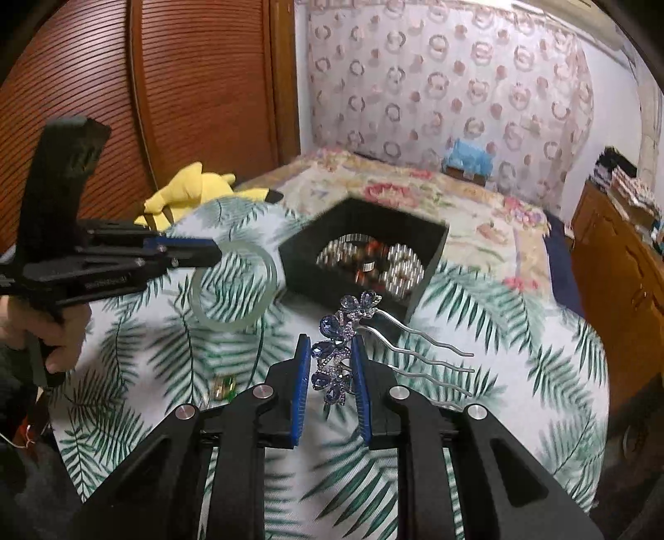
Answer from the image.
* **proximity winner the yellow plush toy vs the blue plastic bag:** the yellow plush toy
